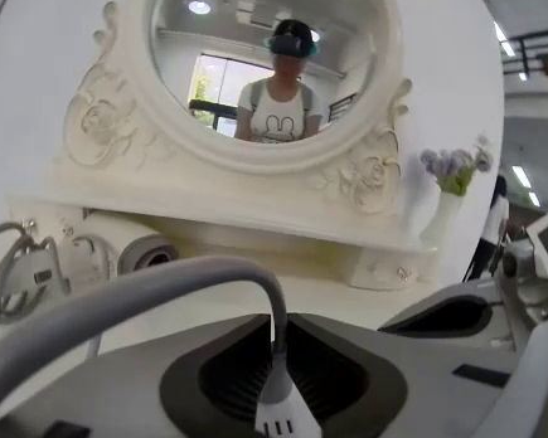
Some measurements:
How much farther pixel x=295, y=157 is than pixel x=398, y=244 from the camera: 2 inches.
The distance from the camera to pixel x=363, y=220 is 15 inches.
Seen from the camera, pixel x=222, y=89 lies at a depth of 12 inches.
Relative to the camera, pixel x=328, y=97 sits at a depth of 13 inches.
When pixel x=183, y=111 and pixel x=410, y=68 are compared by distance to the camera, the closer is pixel x=183, y=111.
